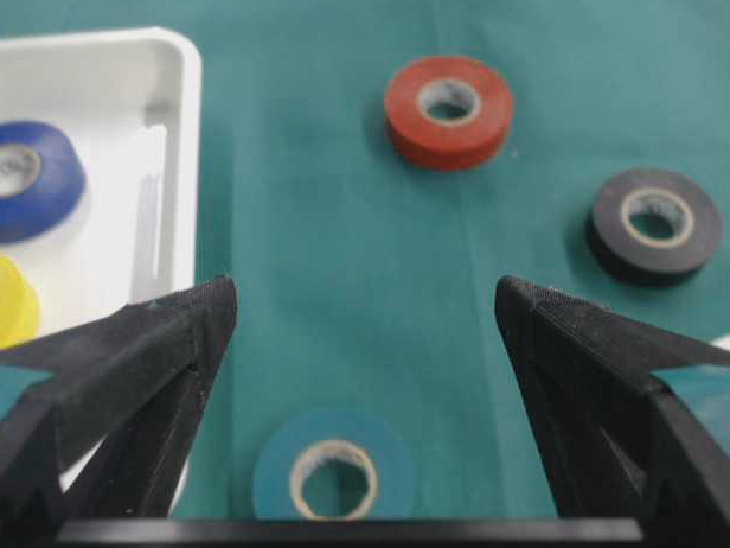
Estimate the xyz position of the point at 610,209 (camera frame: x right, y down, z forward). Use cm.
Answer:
(13.2, -3.5, 40.5)

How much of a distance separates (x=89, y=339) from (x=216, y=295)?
0.037 m

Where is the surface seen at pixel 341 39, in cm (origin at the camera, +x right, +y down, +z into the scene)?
(-1.5, -15.6, 49.9)

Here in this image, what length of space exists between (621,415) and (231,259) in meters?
0.332

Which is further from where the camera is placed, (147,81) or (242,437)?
(147,81)

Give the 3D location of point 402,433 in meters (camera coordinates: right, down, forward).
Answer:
(0.018, 0.076, 0.361)

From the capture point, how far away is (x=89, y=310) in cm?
39.4

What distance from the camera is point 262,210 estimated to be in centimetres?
42.8

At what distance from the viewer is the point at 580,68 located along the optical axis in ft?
1.586

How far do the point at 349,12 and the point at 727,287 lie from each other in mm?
297

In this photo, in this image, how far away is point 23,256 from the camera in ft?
1.346

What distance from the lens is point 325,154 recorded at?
44.8 centimetres

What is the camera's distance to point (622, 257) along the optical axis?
0.389 meters

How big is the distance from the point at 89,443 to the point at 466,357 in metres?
0.294

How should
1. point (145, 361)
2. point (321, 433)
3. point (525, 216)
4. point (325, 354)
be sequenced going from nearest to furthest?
point (145, 361) < point (321, 433) < point (325, 354) < point (525, 216)

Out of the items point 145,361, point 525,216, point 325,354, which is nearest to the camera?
point 145,361

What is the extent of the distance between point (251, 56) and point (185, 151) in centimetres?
12.3

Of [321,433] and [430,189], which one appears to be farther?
[430,189]

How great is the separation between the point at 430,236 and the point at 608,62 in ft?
0.592

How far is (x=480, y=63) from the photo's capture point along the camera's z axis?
0.461m

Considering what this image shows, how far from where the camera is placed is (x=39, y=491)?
0.091 meters

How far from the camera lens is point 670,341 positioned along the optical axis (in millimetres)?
113

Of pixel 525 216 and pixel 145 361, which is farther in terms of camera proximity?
pixel 525 216
